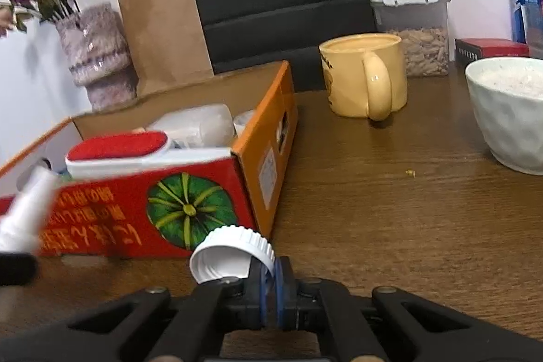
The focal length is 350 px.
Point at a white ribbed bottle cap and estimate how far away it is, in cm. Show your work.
Position in the image: (227, 250)
Edge pixels: (190, 257), (271, 248)
Size in pixels = sqrt((271 - 190)^2 + (257 - 248)^2) = 81 px
Real size: about 3.6 cm
Distance from the camera = focal length * real size / size in pixels = 350 * 3.6 / 81 = 15.6 cm
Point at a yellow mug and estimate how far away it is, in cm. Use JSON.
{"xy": [363, 67], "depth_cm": 32.1}
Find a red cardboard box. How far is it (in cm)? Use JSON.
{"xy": [132, 215], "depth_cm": 20.7}
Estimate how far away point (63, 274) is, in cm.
23.6
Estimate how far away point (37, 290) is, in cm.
22.4
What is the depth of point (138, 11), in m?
0.557
